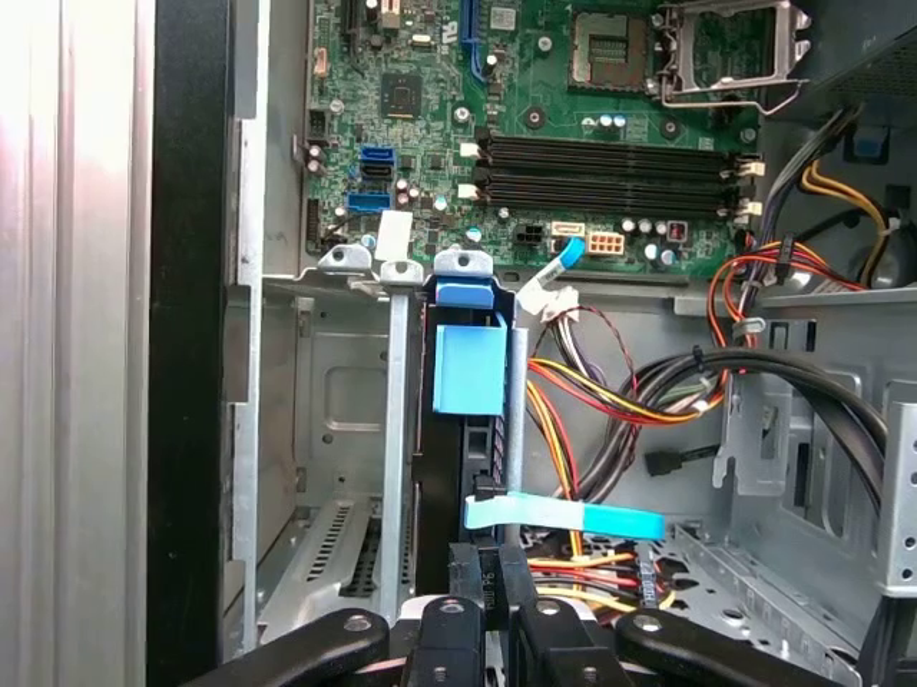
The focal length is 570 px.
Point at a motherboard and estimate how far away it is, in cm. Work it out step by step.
Location: (502, 120)
Endpoints: (307, 132), (756, 139)
Apparent size = √((756 − 307)² + (139 − 132)²) = 449 px
Physical size ≈ 24.2 cm
Depth = focal length × physical size / apparent size = 570 × 24.2 / 449 = 30.7 cm
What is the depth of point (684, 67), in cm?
29.9
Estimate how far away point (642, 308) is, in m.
0.323
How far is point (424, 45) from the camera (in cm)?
29.6
